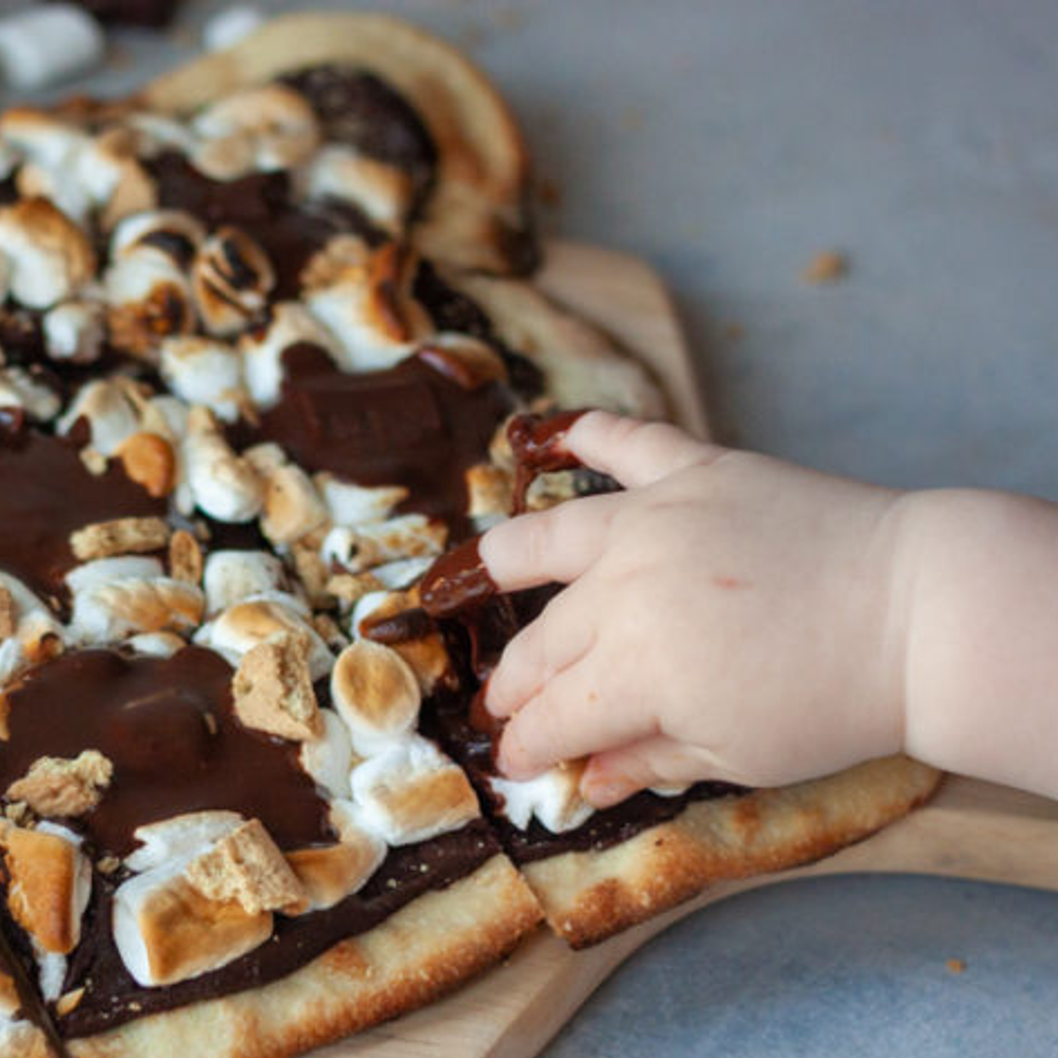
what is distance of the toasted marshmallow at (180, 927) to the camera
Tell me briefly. The distance between the lens and the toasted marshmallow at (180, 927) is 39.8 centimeters.
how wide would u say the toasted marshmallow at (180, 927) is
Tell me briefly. Measured across, the toasted marshmallow at (180, 927) comes to 2.4 centimeters.
